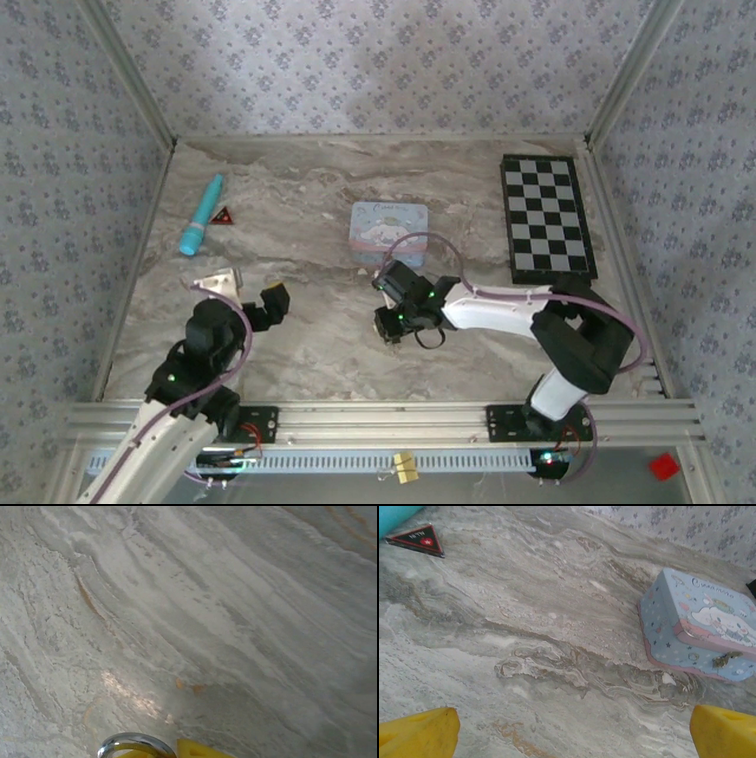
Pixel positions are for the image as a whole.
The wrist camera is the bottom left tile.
Input: Find: distance between gripper tips and the silvery shackle at (x=136, y=745). A rough figure will do. Spell it out.
Output: Seventeen millimetres
